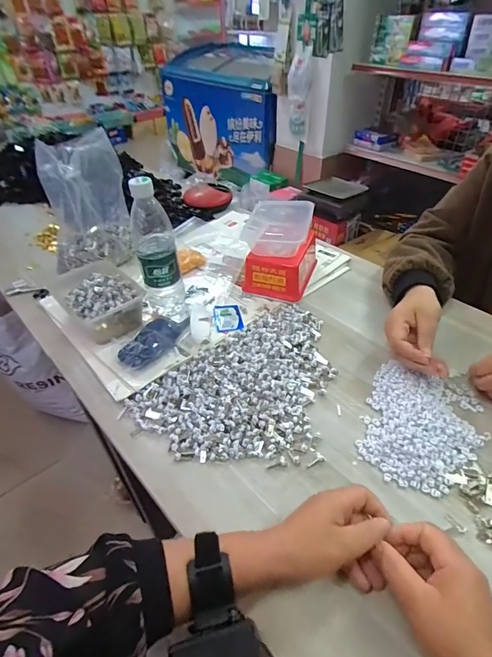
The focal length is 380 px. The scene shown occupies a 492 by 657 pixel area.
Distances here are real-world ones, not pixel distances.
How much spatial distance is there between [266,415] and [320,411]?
0.075 metres

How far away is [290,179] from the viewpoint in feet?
7.174

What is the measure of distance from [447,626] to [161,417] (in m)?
0.358

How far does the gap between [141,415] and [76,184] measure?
409mm

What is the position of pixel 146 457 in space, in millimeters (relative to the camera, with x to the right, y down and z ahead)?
(-122, 158, 460)

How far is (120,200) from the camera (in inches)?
28.20

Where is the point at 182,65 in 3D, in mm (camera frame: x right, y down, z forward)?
(-392, -1615, 2306)

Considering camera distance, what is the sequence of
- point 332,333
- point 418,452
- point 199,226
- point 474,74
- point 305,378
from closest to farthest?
point 418,452
point 305,378
point 332,333
point 199,226
point 474,74

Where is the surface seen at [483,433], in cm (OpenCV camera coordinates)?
(30.0, 13.2, 47.5)

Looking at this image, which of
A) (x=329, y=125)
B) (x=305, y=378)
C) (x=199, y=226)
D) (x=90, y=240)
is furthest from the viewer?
(x=329, y=125)

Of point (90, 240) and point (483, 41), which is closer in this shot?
point (90, 240)

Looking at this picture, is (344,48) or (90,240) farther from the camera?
(344,48)

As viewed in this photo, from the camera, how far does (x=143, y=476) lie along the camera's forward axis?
0.437 meters

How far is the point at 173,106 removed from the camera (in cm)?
247.9

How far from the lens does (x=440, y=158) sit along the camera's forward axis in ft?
5.573

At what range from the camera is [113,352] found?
580 mm

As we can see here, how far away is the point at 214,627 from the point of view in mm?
305

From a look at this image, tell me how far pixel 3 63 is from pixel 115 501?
98.16 inches

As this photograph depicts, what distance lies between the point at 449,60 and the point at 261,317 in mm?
1602

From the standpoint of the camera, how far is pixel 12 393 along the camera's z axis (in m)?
1.174

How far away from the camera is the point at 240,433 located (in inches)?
18.65

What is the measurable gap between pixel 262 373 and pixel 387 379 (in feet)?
0.593
